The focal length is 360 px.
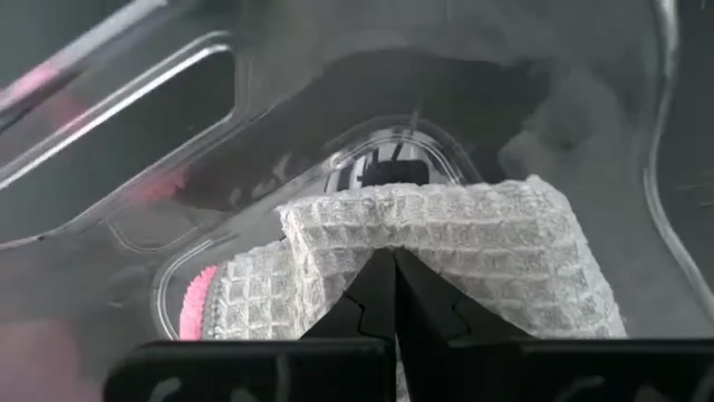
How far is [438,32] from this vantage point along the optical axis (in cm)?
14.0

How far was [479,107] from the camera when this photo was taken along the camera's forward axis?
0.462 ft

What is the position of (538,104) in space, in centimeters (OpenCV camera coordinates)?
(6.8, -3.8, 13.6)

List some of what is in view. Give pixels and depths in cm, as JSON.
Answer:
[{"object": "white waffle towel", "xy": [469, 262], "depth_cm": 10.8}]

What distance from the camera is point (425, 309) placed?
7.0 cm

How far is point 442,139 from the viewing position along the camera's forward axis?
14.3cm

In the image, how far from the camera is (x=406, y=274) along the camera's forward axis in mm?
86

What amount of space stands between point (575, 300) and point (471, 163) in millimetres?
62

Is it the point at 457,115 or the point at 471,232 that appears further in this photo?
the point at 457,115

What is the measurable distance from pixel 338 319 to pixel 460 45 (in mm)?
119

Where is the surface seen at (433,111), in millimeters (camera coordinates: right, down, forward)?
(29, -37, 143)

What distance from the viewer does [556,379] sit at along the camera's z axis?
36 millimetres

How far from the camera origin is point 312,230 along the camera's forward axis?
0.116m

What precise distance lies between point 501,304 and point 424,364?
0.044m

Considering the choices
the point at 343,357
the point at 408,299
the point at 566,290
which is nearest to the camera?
the point at 343,357

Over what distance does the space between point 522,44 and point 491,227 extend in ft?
0.245

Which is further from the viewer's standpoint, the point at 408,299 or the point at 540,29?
the point at 540,29

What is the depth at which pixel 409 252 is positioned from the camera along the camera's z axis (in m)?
0.101
